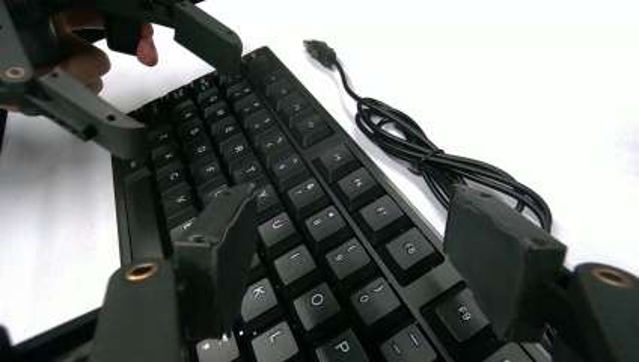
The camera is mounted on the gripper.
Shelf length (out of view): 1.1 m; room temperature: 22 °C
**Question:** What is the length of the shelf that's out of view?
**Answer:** 1.1 m

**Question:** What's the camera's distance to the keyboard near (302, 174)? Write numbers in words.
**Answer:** Sixteen centimetres

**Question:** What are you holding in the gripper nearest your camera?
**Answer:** I don't appear to be holding anything, as my jaws are open above the keyboard.

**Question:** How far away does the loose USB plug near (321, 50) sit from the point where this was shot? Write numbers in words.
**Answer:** Twenty-four centimetres

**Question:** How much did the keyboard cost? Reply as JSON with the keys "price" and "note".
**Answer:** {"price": null, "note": "The price can't be told from the photo."}

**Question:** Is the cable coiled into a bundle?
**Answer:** Yes, the cable is coiled into a bundle.

